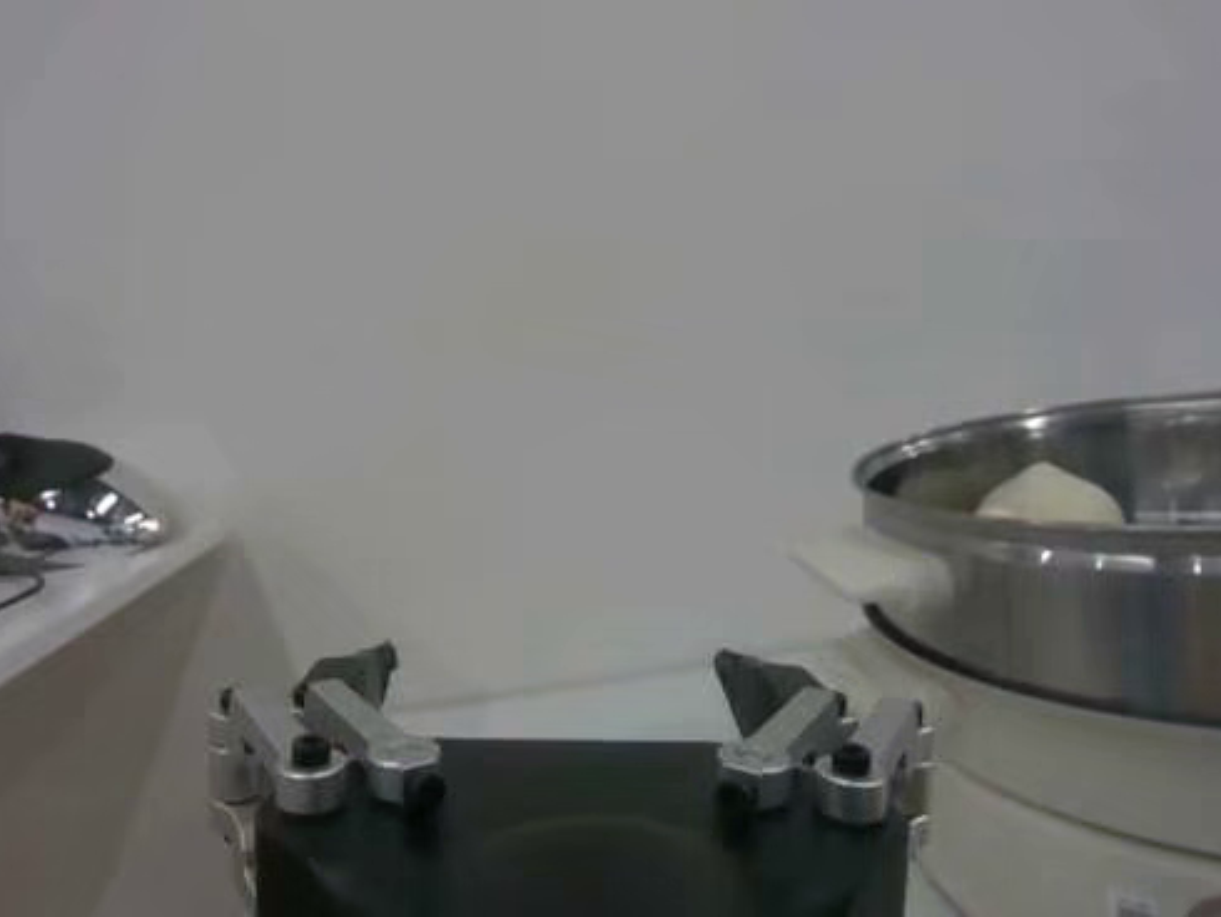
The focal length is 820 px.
### Give me the longest visible dimension of the handle at pixel (885,574). Measure in centimetres.
7.9cm, roughly.

### What's the distance from my viewpoint to the handle at pixel (885,574) in centimetres?
The handle at pixel (885,574) sits about 36.9cm away.

